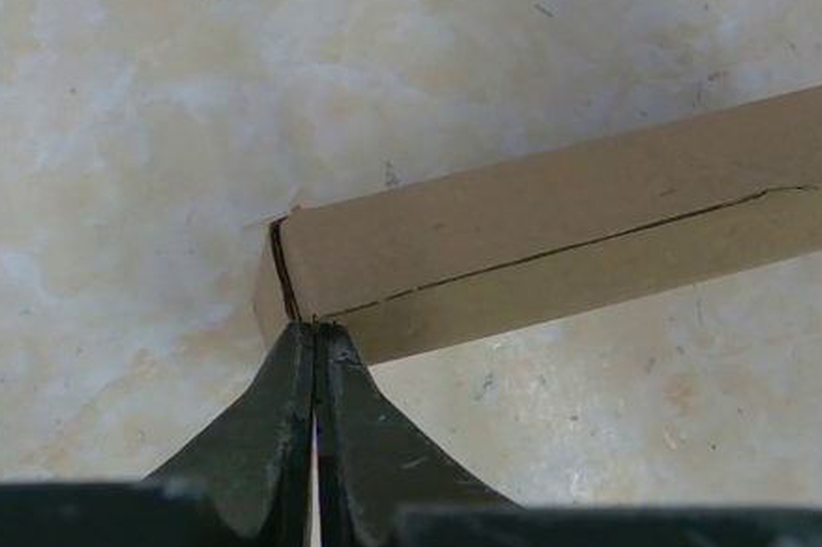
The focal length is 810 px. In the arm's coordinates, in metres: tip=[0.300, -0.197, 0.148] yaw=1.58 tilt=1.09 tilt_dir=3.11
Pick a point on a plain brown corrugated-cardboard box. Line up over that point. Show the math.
Plain brown corrugated-cardboard box: at (444, 261)
Going straight down, the gripper lands at: (285, 381)
Gap right in the picture ≈ 0.021 m
Gap up in the picture ≈ 0.015 m
Picture right, in the arm's axes = (cos(yaw), sin(yaw)) = (cos(1.58), sin(1.58)) = (-0.009, 1.000)
Picture up, in the arm's axes = (-sin(yaw), cos(yaw)) = (-1.000, -0.009)
Move = gap right × picture right + gap up × picture up = 0.021 × (-0.009, 1.000) + 0.015 × (-1.000, -0.009) = (-0.015, 0.021) m
New position = tip + move = (0.300, -0.197) + (-0.015, 0.021) = (0.285, -0.176) m
Length of the move = √((-0.015)² + 0.021²) = 0.026 m
Already lined up (within 0.02 m)? 0.026 ≥ 0.02, so no
